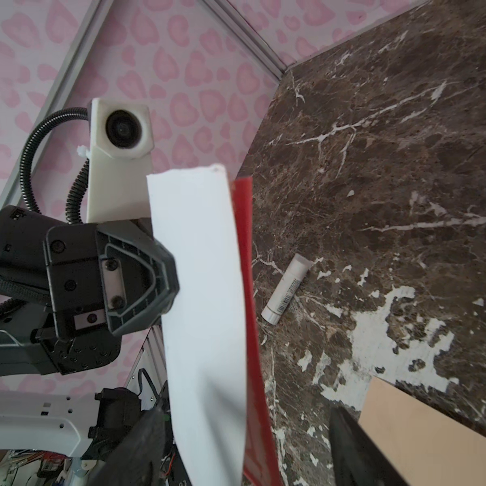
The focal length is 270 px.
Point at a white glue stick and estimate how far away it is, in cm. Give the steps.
Location: (285, 288)
Opposite edges: (267, 321), (304, 257)
Size in the image = sqrt((304 - 267)^2 + (321 - 257)^2) = 74 px
Real size: about 9.7 cm
Distance = focal length * real size / size in the image = 270 * 9.7 / 74 = 35.4 cm
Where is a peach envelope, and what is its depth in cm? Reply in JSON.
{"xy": [437, 442], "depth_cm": 20.7}
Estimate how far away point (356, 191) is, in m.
0.365
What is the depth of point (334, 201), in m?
0.389
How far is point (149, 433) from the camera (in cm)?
7.7
